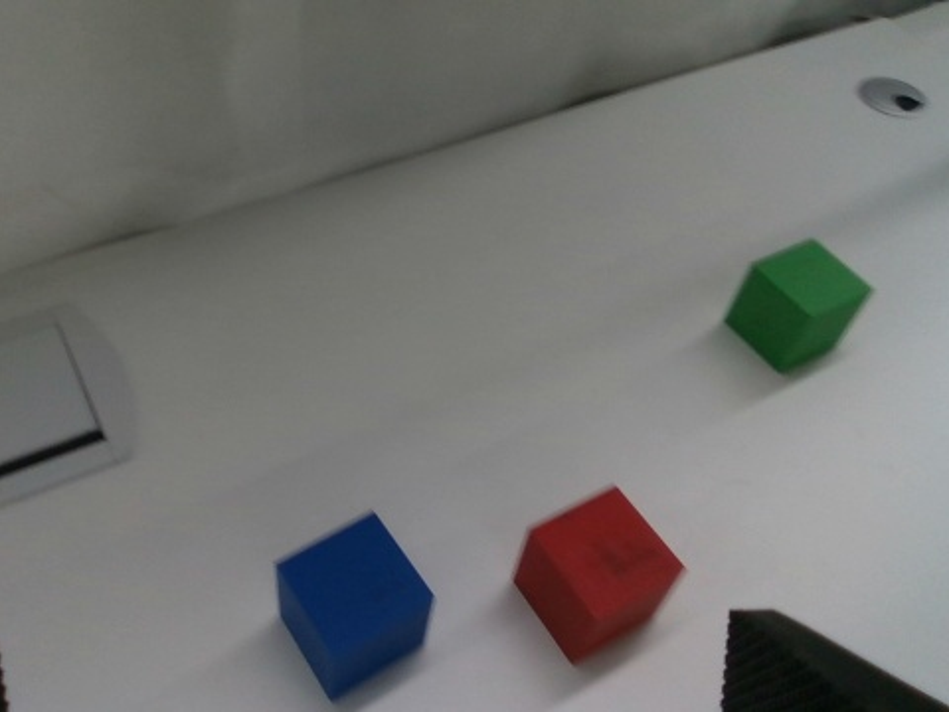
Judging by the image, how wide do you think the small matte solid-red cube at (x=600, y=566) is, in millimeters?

Around 63 mm

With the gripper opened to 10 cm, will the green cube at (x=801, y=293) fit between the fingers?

Yes

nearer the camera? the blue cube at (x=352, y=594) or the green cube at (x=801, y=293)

The blue cube

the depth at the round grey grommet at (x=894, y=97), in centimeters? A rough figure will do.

Around 66 cm

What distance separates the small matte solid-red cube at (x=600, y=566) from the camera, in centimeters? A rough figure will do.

Around 37 cm

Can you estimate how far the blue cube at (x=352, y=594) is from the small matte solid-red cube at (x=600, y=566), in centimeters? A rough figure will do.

Around 10 cm

